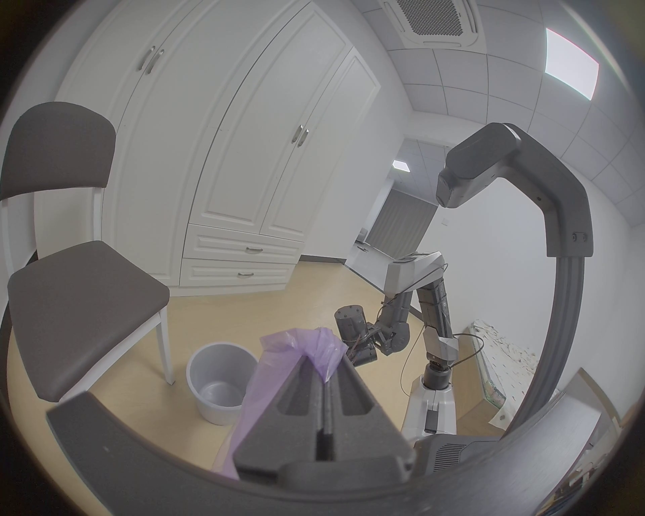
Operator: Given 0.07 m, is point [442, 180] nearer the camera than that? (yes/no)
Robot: no
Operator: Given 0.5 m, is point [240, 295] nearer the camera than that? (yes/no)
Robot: no
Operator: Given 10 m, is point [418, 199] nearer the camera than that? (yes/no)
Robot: yes
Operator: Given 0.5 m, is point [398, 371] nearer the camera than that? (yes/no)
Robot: no
